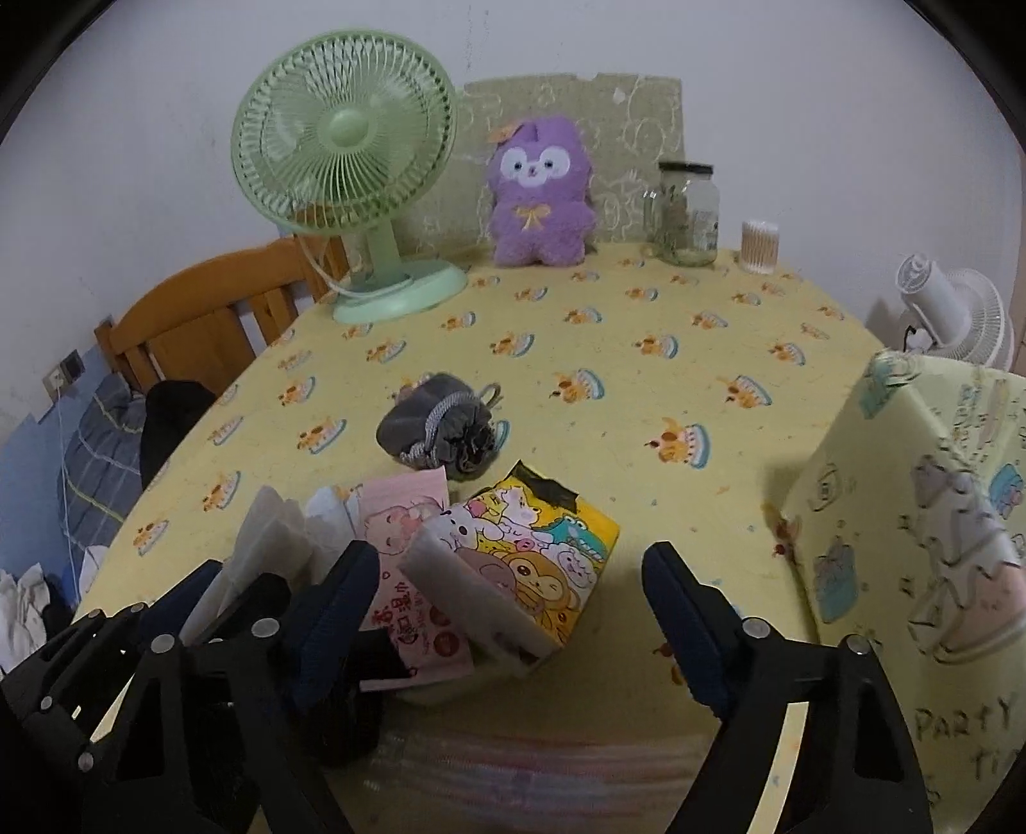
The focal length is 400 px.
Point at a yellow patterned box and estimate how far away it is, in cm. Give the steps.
Pixel: (511, 562)
Opposite edges: (447, 509), (582, 610)
Size in pixels = √((582 − 447)² + (610 − 509)²) = 169 px
Physical size ≈ 4.9 cm
Depth = focal length × physical size / size in pixels = 400 × 4.9 / 169 = 11.6 cm
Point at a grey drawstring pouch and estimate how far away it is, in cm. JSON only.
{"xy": [440, 424], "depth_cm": 18.7}
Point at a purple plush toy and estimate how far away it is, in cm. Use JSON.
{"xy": [539, 172], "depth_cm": 40.6}
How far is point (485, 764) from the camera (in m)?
0.090
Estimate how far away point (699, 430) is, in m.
0.212
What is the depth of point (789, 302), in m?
0.343
